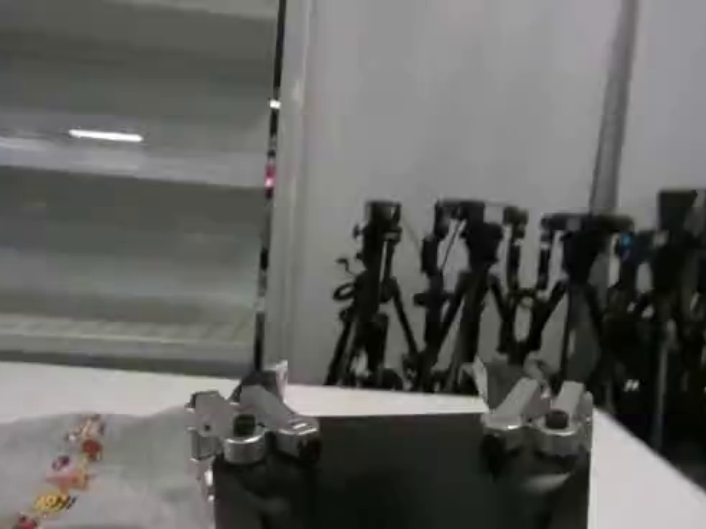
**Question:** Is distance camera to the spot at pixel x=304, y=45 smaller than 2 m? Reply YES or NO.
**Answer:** YES

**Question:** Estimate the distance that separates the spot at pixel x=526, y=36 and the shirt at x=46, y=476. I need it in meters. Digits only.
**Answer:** 1.76

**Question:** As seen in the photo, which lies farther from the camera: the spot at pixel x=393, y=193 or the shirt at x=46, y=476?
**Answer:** spot at pixel x=393, y=193

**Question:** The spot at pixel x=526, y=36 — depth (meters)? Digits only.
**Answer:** 1.60

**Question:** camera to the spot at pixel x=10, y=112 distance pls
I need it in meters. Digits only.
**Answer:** 1.32

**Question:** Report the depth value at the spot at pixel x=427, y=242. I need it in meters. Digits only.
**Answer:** 1.13

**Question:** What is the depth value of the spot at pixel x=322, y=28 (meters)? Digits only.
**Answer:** 1.51

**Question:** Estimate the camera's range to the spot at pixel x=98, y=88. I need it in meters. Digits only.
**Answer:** 1.33

